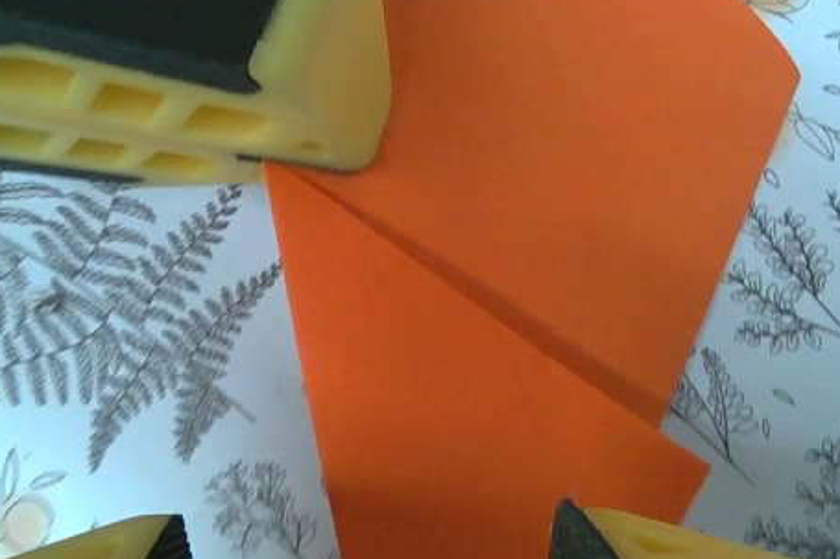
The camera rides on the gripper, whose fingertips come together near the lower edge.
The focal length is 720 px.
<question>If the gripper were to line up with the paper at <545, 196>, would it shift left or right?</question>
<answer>Right</answer>
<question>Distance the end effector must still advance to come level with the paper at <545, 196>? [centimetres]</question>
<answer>6.6 cm</answer>
